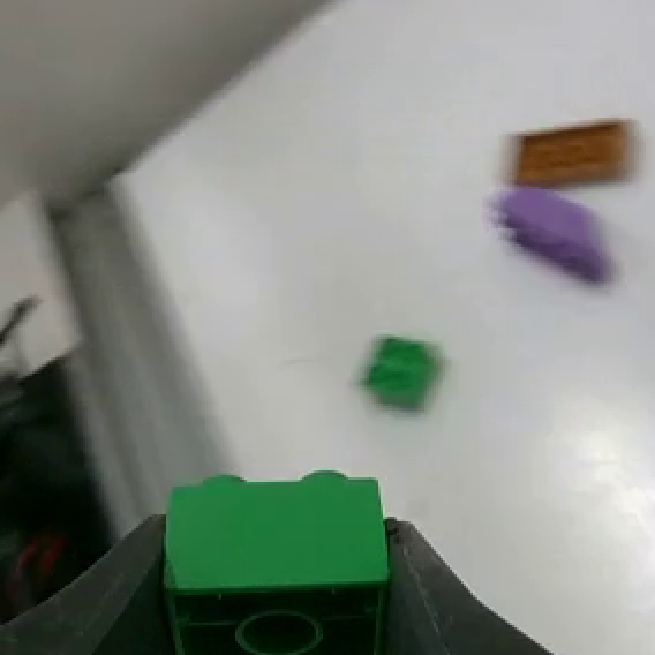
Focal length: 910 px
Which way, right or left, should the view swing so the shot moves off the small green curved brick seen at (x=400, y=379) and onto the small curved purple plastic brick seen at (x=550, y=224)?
Right

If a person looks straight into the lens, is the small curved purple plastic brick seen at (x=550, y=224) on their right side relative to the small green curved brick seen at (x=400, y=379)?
No

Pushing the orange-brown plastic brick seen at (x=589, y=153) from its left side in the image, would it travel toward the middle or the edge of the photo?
The edge

